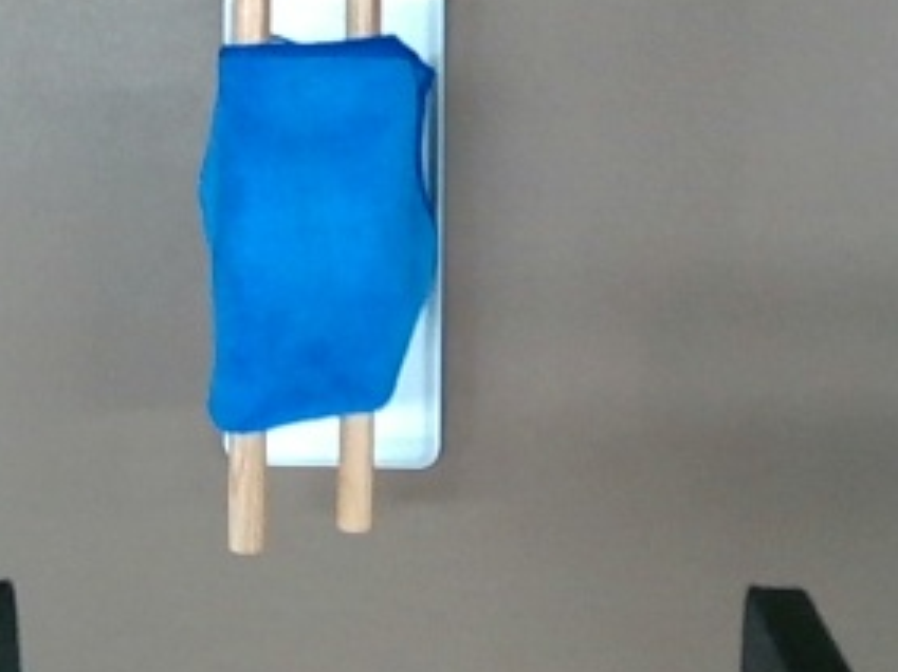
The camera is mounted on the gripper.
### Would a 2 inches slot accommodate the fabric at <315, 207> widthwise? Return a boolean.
false

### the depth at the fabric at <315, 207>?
18.8 inches

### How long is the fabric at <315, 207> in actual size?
5.7 inches

